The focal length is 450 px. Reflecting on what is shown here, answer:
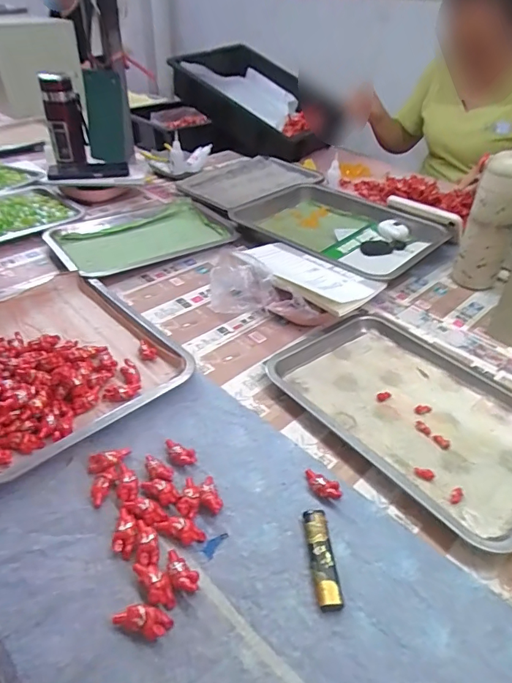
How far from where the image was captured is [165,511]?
0.405m

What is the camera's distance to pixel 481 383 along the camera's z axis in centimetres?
55.3

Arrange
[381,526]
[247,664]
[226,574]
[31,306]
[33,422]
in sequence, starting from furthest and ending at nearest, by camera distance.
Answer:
[31,306]
[33,422]
[381,526]
[226,574]
[247,664]

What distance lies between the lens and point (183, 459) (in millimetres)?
443

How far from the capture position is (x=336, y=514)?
0.408 meters

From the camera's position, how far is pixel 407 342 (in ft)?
2.017

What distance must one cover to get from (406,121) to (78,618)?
1.312 m

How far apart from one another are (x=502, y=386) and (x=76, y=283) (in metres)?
0.604

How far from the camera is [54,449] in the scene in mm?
437

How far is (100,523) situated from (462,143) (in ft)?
3.744

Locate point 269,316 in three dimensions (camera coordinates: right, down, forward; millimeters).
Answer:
(19, -37, 645)

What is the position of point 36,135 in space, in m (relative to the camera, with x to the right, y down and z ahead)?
(-0.799, -0.750, 1.635)

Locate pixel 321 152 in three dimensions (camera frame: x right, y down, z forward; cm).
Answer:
(17.5, -50.4, 120.2)

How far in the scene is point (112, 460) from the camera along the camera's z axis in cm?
43.7

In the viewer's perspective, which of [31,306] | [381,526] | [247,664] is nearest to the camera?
[247,664]

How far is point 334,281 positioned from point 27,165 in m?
0.976

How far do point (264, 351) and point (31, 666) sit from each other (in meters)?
0.389

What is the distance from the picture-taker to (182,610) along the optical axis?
34.5 centimetres

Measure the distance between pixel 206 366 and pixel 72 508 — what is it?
225mm

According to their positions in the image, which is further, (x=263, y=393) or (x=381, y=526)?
(x=263, y=393)

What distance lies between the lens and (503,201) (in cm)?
63.1

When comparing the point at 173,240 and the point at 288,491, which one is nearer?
the point at 288,491

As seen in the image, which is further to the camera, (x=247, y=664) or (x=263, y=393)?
(x=263, y=393)
